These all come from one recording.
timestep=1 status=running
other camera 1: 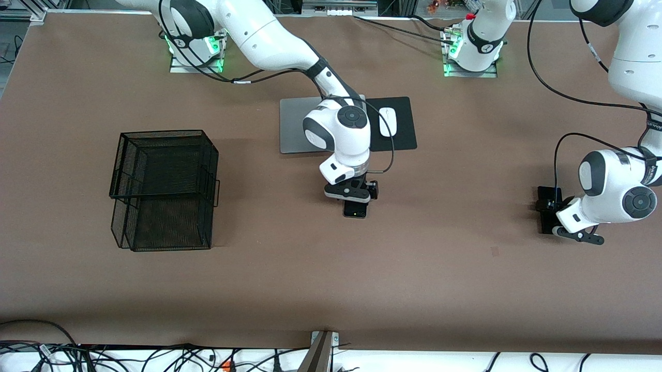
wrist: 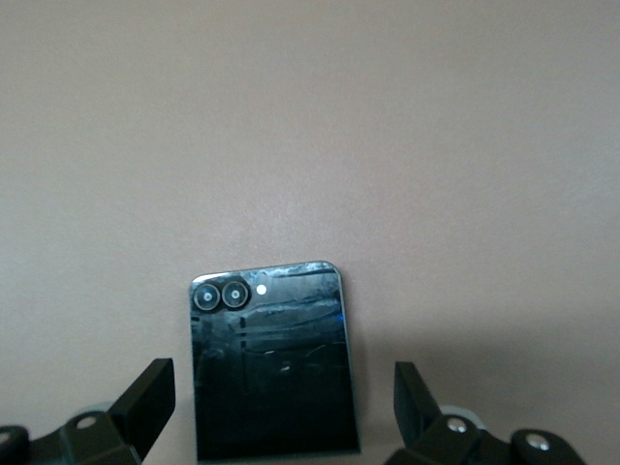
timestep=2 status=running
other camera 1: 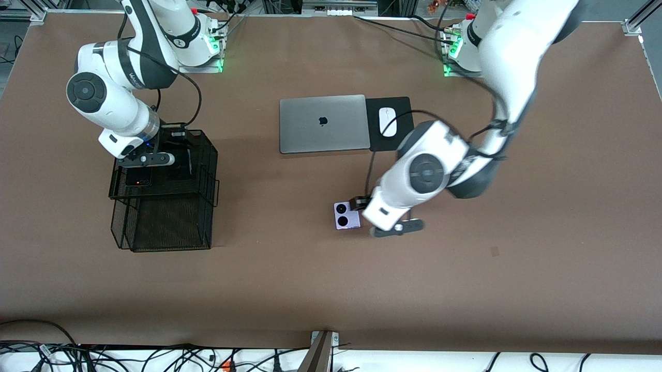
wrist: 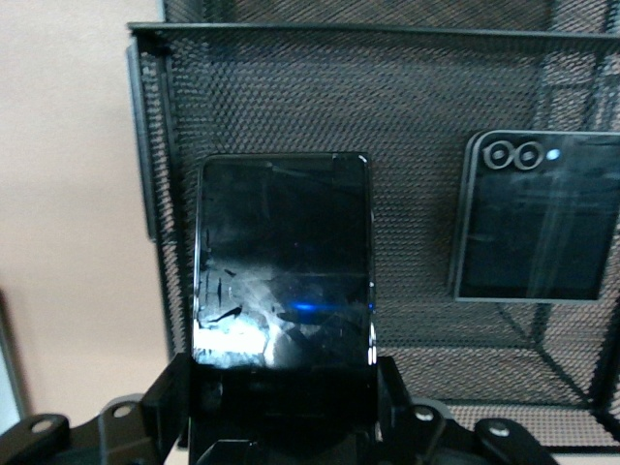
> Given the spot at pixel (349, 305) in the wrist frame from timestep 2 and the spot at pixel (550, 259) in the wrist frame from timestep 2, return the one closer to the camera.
the spot at pixel (349, 305) in the wrist frame from timestep 2
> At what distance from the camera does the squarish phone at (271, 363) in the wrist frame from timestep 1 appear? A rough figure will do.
16 centimeters
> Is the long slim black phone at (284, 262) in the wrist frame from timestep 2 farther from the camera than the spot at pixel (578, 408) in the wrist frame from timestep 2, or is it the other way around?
the spot at pixel (578, 408) in the wrist frame from timestep 2
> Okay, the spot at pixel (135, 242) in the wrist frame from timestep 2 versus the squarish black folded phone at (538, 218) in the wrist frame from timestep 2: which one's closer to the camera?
the squarish black folded phone at (538, 218) in the wrist frame from timestep 2
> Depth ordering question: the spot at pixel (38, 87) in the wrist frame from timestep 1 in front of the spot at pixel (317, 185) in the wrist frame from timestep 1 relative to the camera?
nope
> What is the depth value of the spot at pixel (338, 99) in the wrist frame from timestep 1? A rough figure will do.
19 centimeters
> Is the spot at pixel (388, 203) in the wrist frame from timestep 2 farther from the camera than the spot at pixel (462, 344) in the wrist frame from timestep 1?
yep
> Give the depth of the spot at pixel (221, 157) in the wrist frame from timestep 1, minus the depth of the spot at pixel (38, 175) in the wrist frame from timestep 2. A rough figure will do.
-11 centimeters
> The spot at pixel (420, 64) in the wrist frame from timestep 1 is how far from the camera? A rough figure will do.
19 centimeters
